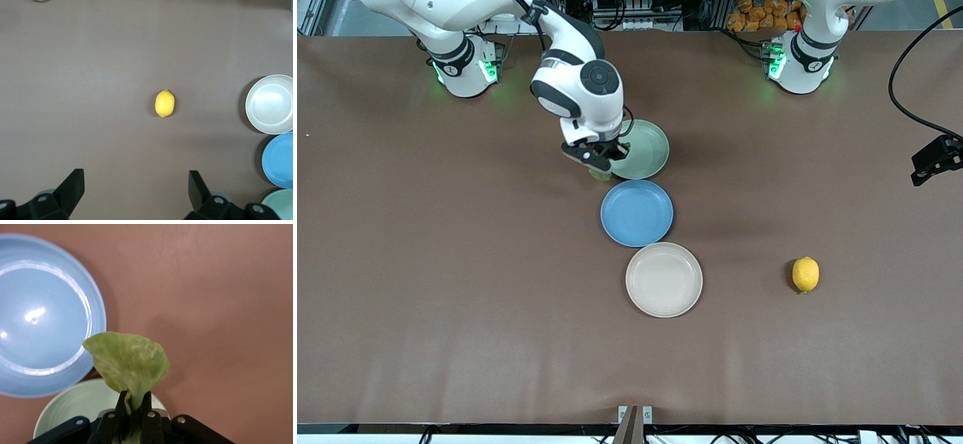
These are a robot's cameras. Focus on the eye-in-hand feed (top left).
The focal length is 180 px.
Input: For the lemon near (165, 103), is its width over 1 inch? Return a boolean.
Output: true
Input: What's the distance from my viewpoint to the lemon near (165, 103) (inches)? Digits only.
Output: 22.0
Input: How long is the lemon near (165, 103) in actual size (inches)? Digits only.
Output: 3.6
